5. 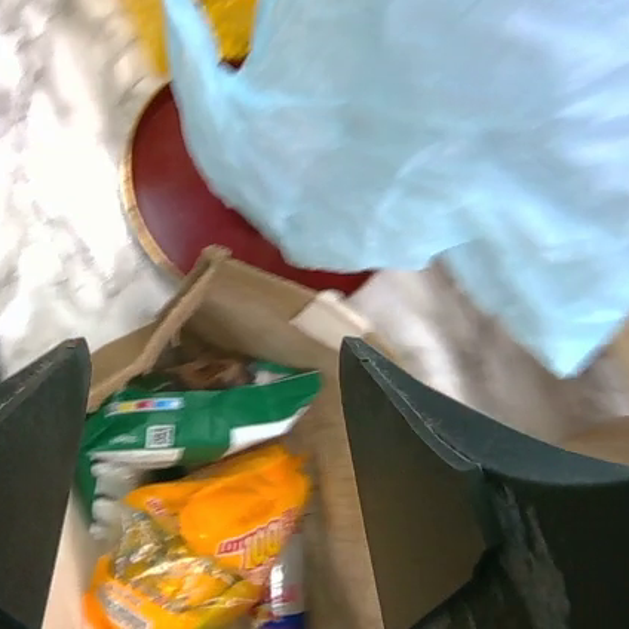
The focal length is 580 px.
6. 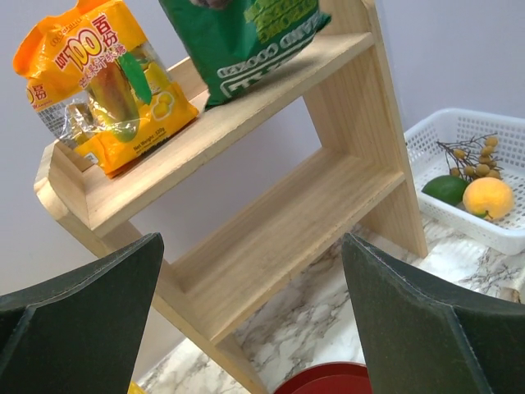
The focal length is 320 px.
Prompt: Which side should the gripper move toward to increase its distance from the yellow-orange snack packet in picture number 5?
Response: Right

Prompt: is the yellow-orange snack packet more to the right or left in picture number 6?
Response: Left

